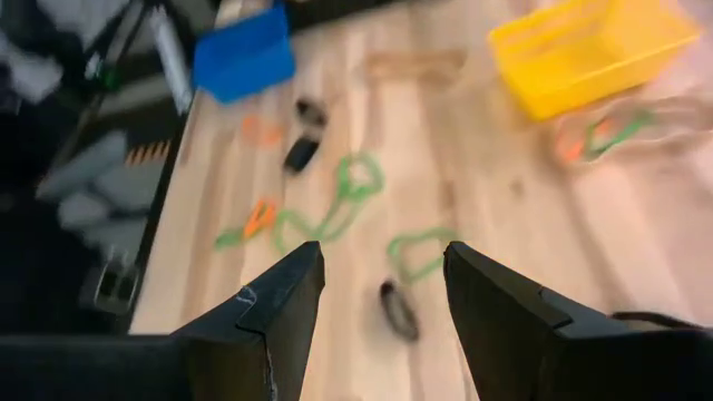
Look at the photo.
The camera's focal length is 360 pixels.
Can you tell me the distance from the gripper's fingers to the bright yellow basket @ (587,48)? ~0.446 meters
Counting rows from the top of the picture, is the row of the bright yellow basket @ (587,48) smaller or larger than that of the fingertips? smaller
